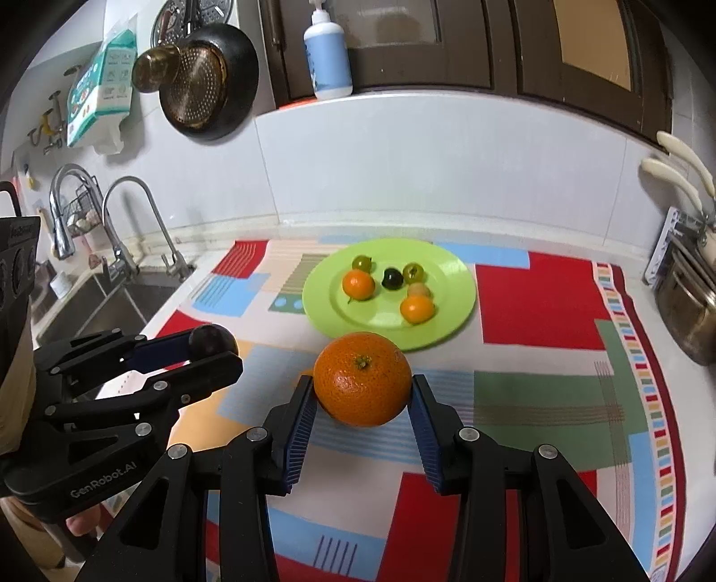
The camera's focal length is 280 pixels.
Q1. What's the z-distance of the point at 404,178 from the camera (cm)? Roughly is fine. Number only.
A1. 37

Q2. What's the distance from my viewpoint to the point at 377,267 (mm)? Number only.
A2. 391

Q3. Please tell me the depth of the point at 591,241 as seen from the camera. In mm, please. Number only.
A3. 328

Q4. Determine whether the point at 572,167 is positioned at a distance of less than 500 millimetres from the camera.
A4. yes

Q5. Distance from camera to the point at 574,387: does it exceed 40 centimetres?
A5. no

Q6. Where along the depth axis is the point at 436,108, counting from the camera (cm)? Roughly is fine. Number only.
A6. 29

